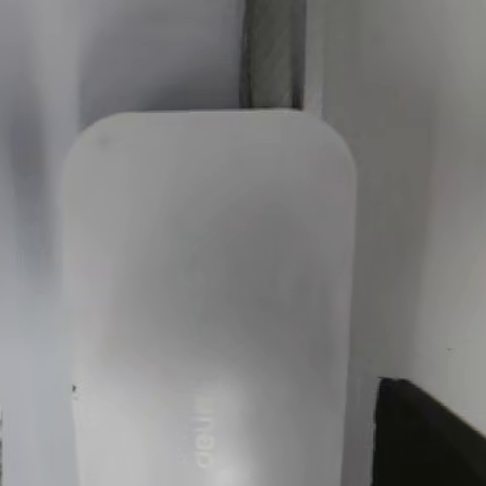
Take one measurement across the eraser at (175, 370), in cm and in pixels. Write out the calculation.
Real size ~ 6.1 cm
Endpoints: (74, 370), (347, 370)
Size in pixels = 347 - 74 = 273 px
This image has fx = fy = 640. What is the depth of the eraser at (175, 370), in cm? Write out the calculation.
Depth = focal length * real size / size in pixels = 640 * 6.1 / 273 = 14.3 cm
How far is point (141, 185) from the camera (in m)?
0.136
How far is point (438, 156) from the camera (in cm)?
17.0
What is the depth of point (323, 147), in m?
0.133
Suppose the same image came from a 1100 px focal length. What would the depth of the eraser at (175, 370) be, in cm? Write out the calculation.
Depth = focal length * real size / size in pixels = 1100 * 6.1 / 273 = 24.6 cm
